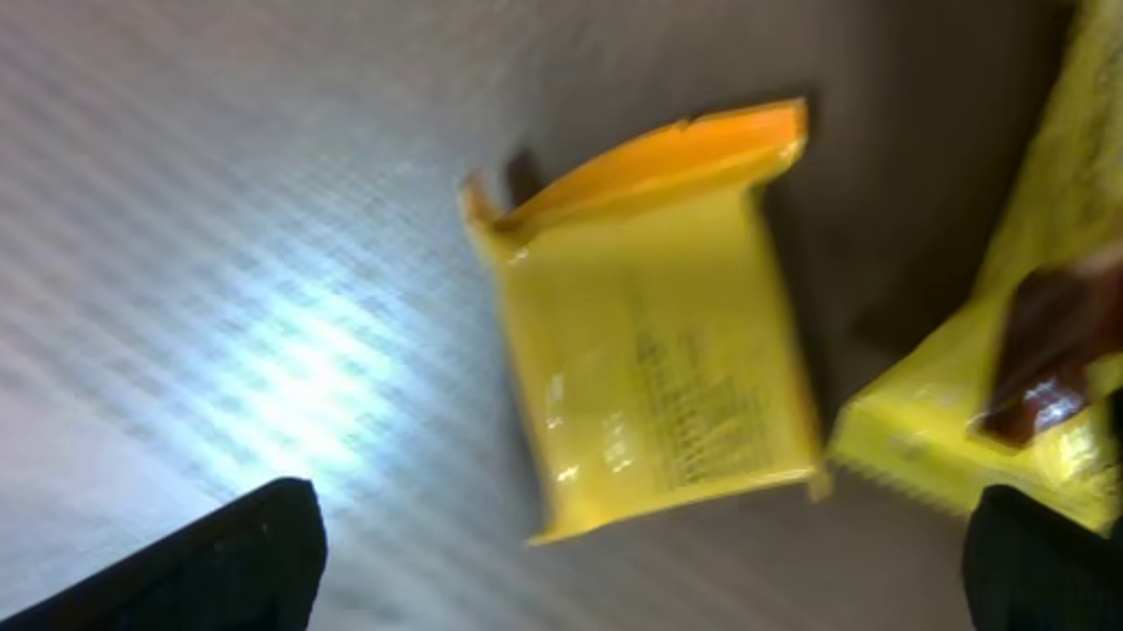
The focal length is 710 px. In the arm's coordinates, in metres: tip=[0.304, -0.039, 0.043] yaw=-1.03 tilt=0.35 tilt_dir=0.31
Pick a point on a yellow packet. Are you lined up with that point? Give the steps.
Yellow packet: pixel (630, 256)
Spot straight below the gripper: (619, 440)
Gap right in the picture ≈ 0.002 m
Gap up in the picture ≈ 0.033 m
Picture right, in the arm's axes = (cos(yaw), sin(yaw)) = (cos(-1.03), sin(-1.03)) = (0.515, -0.857)
Picture up, in the arm's axes = (-sin(yaw), cos(yaw)) = (0.857, 0.515)
Move = gap right × picture right + gap up × picture up = 0.002 × (0.515, -0.857) + 0.033 × (0.857, 0.515) = (0.029, 0.015) m
Goal = tip + move = (0.304, -0.039) + (0.029, 0.015) = (0.333, -0.024) m
Length of the move = √(0.029² + 0.015²) = 0.033 m
Lined up (within 0.02 m)? 0.033 ≥ 0.02, so no
